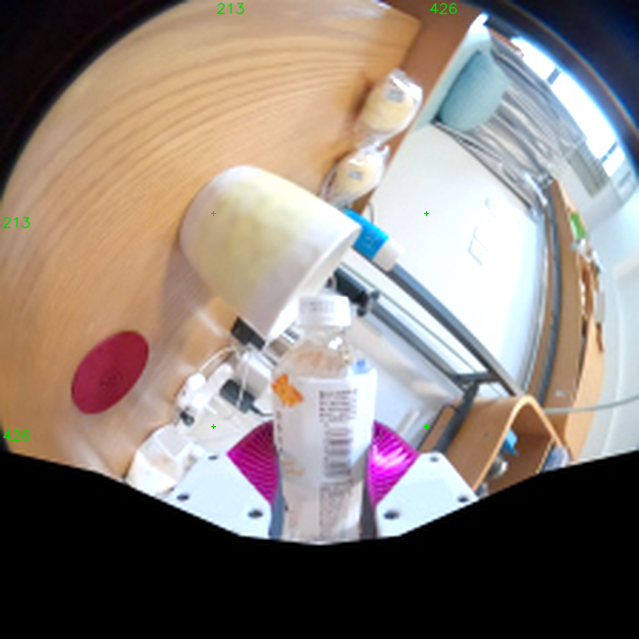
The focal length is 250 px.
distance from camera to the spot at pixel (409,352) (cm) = 63
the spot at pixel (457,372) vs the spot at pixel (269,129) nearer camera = spot at pixel (269,129)
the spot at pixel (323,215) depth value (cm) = 12
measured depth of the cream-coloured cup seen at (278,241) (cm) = 11
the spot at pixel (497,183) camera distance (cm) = 100
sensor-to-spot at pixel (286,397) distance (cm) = 10
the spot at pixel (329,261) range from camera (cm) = 19
